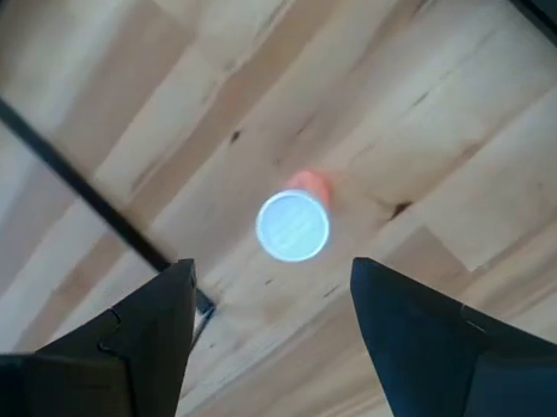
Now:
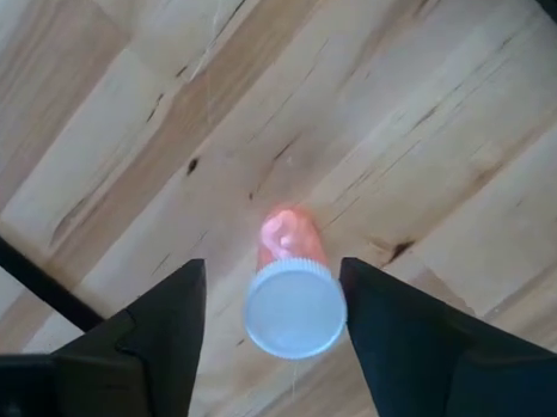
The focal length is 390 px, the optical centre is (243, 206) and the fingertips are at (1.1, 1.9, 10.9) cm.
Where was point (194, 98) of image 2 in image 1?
[238, 85]
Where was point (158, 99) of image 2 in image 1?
[212, 86]
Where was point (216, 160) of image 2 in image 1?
[253, 133]
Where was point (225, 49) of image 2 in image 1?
[262, 47]
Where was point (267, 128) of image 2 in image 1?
[292, 107]
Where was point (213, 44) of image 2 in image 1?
[253, 44]
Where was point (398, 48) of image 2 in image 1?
[397, 44]
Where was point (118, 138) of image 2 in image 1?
[182, 115]
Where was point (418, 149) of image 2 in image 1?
[415, 125]
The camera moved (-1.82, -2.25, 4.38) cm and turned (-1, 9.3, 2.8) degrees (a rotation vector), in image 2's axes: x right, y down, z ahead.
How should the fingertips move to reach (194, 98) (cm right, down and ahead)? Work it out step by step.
In image 1: (238, 85)
Lens distortion: small
With the camera's turn undone = (238, 85) rotated by (1, -9.3, -2.8) degrees = (168, 77)
Shift in x = 168 − 194 = -26 px
Pixels from centre = 168 − 243 = -75 px
Depth = (focal length × move right − pixels from centre × move ahead) / shift = (390 × (-1.82) − (-75) × 4.38) / (-26) = (-709.8 − (-328.5)) / (-26) = -381.3 / (-26) = 14.7 cm
Right of the camera = (x − centre x) × depth / focal length = (194 − 243) × 14.7 / 390 = -1.8 cm
Down from the camera = (y − centre y) × depth / focal length = (98 − 206) × 14.7 / 390 = -4.1 cm
Offset = (right, down, depth) − fingertips = (-1.8, -4.1, 14.7) − (1.1, 1.9, 10.9) = (-2.9, -6.0, 3.8) cm
Would the fingertips close on that exact spot? no
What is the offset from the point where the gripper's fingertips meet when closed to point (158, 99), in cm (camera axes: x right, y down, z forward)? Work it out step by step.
In image 1: (212, 86)
Lens distortion: small
With the camera's turn undone = (212, 86) rotated by (1, -9.3, -2.8) degrees = (140, 78)
Shift in y = 78 − 99 = -21 px
Pixels from centre = 78 − 206 = -128 px
Depth = (focal length × move down − pixels from centre × move ahead) / shift = (390 × (-2.25) − (-128) × 4.38) / (-21) = (-877.5 − (-560.64)) / (-21) = -316.86 / (-21) = 15.1 cm
Right of the camera = (x − centre x) × depth / focal length = (158 − 243) × 15.1 / 390 = -3.3 cm
Down from the camera = (y − centre y) × depth / focal length = (99 − 206) × 15.1 / 390 = -4.1 cm
Offset = (right, down, depth) − fingertips = (-3.3, -4.1, 15.1) − (1.1, 1.9, 10.9) = (-4.4, -6.0, 4.2) cm
Would the fingertips close on that exact spot? no
